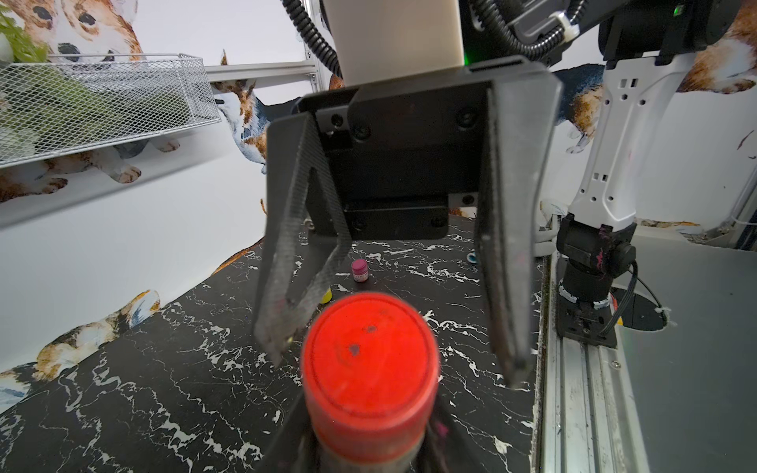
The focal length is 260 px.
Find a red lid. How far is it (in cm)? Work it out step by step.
Location: (369, 362)
Edges: (300, 362), (435, 392)
Size in pixels = sqrt((435 - 300)^2 + (392 - 362)^2) = 138 px
Physical size ≈ 3.0 cm
Depth = focal length * physical size / size in pixels = 260 * 3.0 / 138 = 5.7 cm
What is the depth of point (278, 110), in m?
0.802
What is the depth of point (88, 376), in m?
0.445
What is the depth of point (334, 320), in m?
0.066
